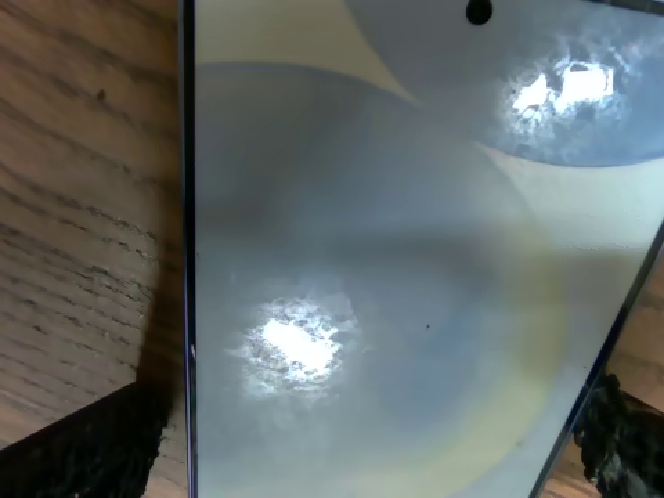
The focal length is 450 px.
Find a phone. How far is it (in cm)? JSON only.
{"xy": [450, 147], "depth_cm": 7.1}
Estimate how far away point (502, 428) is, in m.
0.099
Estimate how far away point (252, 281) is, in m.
0.082
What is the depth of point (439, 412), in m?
0.096
